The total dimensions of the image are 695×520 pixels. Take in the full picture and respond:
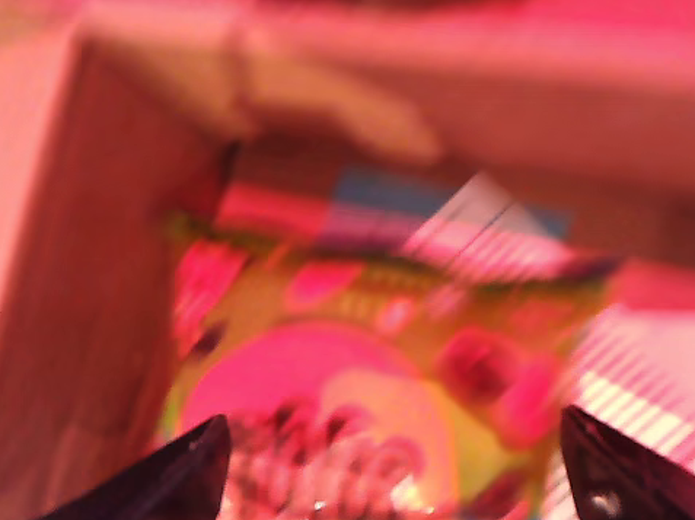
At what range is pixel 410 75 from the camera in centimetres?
12.2

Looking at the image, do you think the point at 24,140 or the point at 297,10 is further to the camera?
the point at 297,10

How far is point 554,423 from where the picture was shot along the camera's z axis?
0.131 metres

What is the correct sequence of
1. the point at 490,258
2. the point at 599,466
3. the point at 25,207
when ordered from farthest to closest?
the point at 490,258 > the point at 25,207 > the point at 599,466

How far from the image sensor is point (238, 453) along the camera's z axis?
14.2 cm

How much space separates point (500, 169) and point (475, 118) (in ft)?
0.114

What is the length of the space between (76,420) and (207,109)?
82mm

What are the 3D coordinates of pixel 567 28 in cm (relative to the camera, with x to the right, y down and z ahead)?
(5.6, -5.9, 16.9)

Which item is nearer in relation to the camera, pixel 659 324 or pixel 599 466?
pixel 599 466

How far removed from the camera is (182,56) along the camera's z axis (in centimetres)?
14.0

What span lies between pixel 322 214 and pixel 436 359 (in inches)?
2.46

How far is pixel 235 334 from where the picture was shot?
14.3cm

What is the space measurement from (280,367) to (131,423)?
5.6 centimetres

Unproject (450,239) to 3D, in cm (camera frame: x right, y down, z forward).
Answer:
(2.7, -0.5, 16.9)

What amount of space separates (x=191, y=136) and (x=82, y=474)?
8.8cm

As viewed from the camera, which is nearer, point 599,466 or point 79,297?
point 599,466

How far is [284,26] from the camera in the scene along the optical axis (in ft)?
0.392

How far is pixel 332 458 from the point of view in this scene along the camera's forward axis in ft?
0.446

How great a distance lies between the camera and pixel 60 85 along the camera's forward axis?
0.438 ft

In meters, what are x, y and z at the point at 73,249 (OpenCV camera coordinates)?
(-0.059, -0.002, 0.145)

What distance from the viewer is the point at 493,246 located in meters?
0.165

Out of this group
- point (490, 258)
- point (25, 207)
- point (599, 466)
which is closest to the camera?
point (599, 466)

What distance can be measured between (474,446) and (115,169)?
9.8 cm
